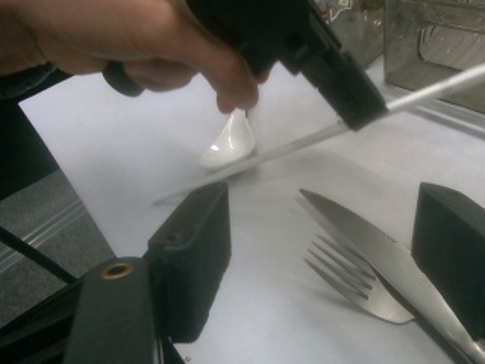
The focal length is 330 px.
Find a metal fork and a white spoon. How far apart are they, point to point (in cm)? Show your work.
Metal fork: at (359, 287), depth ~ 17.6 cm
White spoon: at (231, 147), depth ~ 26.5 cm
Difference across the image ~ 12.0 cm
Depth difference = 26.5 - 17.6 = 8.9 cm
Distance = sqrt(difference across the image**2 + depth difference**2) = sqrt(12.0**2 + 8.9**2) = 14.9 cm
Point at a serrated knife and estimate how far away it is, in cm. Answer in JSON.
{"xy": [353, 231], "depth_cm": 19.4}
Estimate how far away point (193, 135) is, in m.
0.30
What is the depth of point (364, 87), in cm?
17.2
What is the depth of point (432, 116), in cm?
25.6
